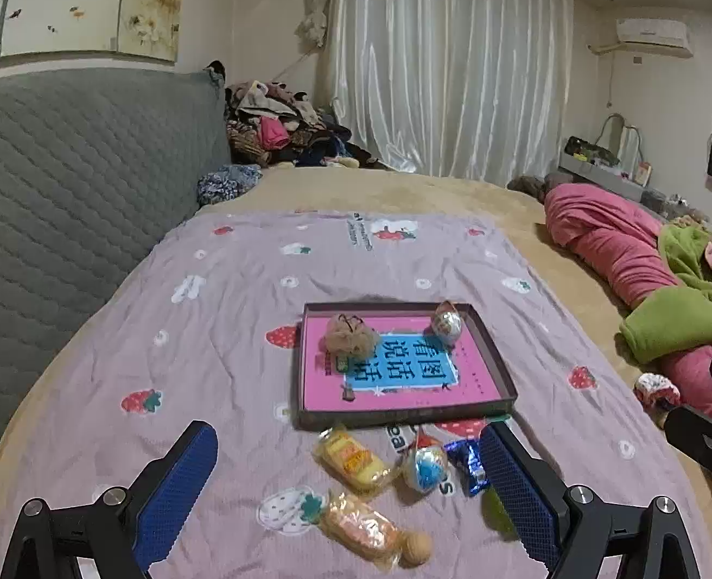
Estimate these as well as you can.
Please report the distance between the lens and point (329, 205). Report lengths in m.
approximately 1.141 m
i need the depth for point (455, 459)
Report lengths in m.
approximately 0.355 m
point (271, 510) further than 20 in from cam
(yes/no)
no
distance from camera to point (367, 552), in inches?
approximately 10.0 in
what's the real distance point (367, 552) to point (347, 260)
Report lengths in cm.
approximately 59.7 cm
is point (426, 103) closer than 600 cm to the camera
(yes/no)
yes
